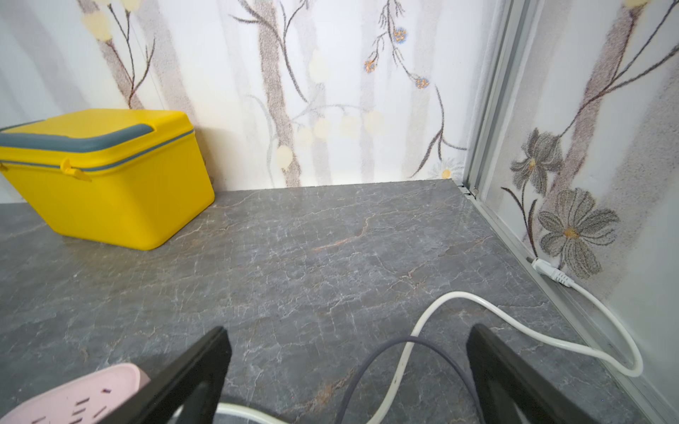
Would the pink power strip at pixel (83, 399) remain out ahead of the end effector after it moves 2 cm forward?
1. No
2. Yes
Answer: 2
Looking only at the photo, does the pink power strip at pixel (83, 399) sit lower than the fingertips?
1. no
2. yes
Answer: 2
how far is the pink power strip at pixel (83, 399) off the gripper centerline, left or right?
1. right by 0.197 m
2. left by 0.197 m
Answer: 2
